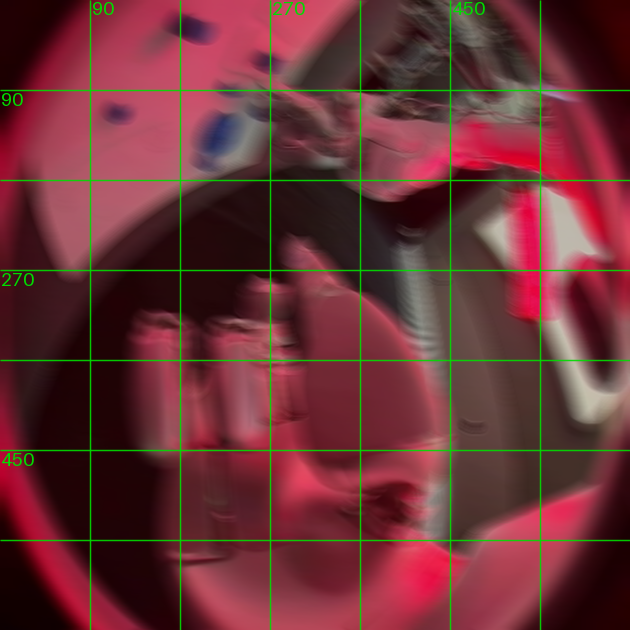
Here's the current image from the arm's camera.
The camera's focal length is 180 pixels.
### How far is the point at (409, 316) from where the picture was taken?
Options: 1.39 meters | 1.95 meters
1.95 meters

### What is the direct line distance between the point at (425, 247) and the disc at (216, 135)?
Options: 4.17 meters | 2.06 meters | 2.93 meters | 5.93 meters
2.93 meters

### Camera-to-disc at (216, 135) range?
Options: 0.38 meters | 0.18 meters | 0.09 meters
0.18 meters

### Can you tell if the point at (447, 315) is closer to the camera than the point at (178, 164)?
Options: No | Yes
No

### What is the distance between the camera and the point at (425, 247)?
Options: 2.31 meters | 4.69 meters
2.31 meters

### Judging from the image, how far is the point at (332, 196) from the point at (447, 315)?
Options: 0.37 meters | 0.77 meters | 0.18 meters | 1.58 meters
1.58 meters

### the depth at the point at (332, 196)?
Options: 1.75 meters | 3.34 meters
1.75 meters

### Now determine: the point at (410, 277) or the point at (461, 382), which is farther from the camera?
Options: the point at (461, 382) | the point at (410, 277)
the point at (410, 277)

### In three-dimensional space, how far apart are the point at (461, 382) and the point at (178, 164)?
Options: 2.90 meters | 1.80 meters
1.80 meters

